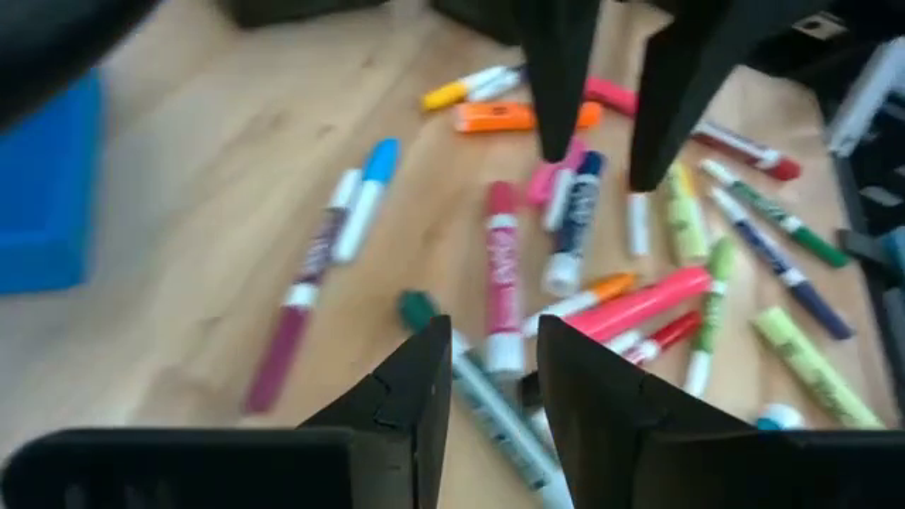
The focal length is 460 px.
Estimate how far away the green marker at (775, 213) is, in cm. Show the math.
Real size ≈ 13.5 cm
Edges: (703, 160), (845, 265)
Size in pixels = √((845 − 703)² + (265 − 160)²) = 177 px
Depth = focal length × real size / size in pixels = 460 × 13.5 / 177 = 35.1 cm
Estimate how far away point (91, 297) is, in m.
0.19
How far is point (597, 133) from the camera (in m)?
0.36
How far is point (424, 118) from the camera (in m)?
0.31
